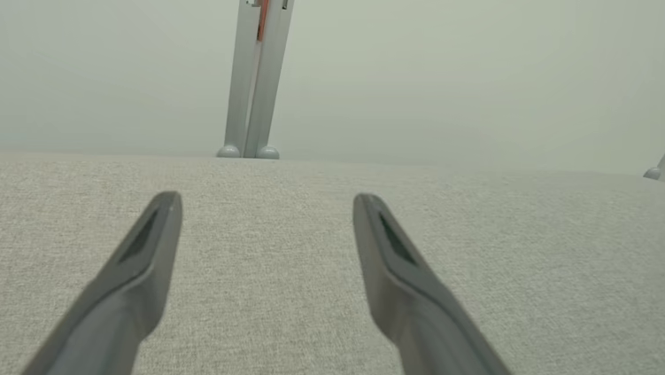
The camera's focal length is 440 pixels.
Need depth of pixel (449, 347) from the camera. Spell it out.
Seven centimetres
How far does pixel (377, 152) lie from the point of view of this shot? Spell it out.
Eighty-two centimetres
What distance separates pixel (24, 100) from the camera? Spell it out.
Fifty-five centimetres
